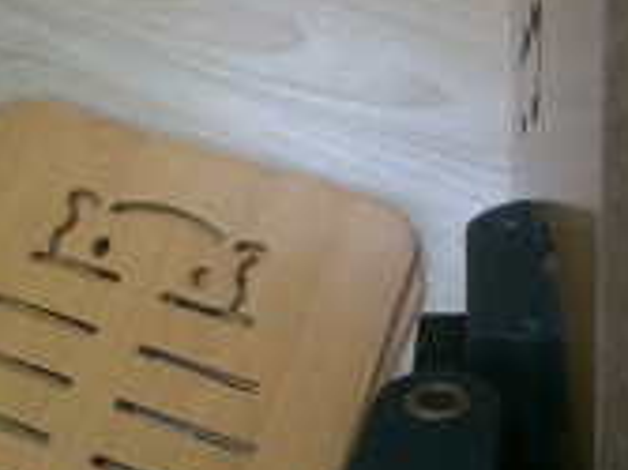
By my estimate, the point at (298, 268) is 22.5cm from the camera.
Measured from the camera, the point at (261, 438) is 21.4cm away.
Relative to the camera, the point at (163, 186) sits at a depth of 24.3cm.
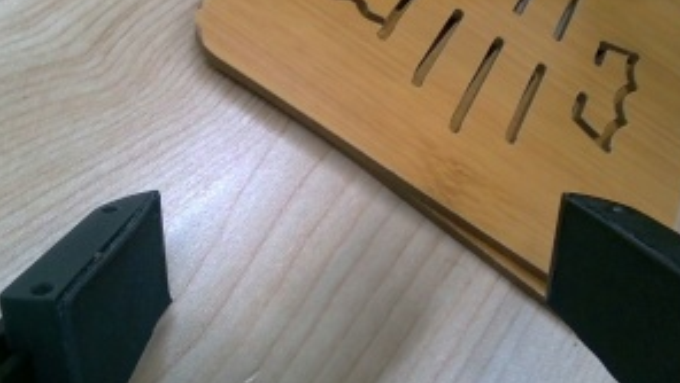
By my estimate, the point at (501, 28) is 15.4cm from the camera.
Measured from the camera, the point at (437, 271) is 12.4cm away.
Relative to the camera, the point at (93, 14) sits at a depth of 12.5cm.
